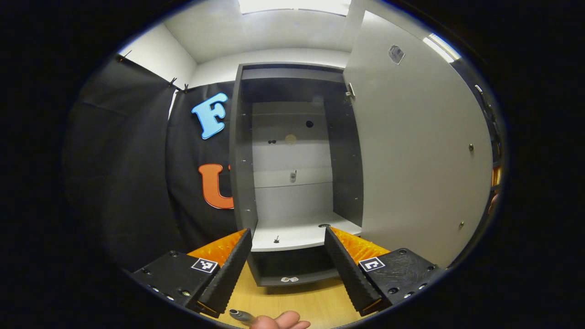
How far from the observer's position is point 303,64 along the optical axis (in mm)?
367

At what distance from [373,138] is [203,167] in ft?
2.643

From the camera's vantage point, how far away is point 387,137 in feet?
0.916

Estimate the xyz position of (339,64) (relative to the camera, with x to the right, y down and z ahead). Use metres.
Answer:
(0.486, -1.186, 1.085)

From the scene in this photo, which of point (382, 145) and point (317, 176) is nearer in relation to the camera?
point (382, 145)

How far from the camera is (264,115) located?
62.5 cm

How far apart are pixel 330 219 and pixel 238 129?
1.596 feet

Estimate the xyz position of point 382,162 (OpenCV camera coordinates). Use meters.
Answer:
(0.220, -0.010, 0.305)

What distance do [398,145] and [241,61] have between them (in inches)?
61.56

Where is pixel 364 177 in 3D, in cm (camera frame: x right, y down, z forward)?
(21.0, 3.5, 38.2)

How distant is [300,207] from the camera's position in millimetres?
613

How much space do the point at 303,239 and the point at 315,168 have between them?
0.356m

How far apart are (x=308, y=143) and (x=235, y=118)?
0.390 metres

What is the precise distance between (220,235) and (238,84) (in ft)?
2.697

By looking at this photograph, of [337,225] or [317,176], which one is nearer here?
[337,225]

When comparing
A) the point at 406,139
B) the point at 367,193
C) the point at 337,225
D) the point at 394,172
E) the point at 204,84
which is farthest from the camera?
the point at 204,84

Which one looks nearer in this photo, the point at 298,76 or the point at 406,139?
the point at 406,139

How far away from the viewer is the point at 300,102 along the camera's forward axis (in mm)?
657

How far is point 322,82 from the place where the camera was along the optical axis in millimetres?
419

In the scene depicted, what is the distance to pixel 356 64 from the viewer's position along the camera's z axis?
1.026ft

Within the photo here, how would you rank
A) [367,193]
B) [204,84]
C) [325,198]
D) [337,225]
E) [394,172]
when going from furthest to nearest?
[204,84] > [325,198] > [337,225] > [367,193] > [394,172]

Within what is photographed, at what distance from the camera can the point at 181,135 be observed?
2.332ft

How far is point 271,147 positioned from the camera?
2.026ft
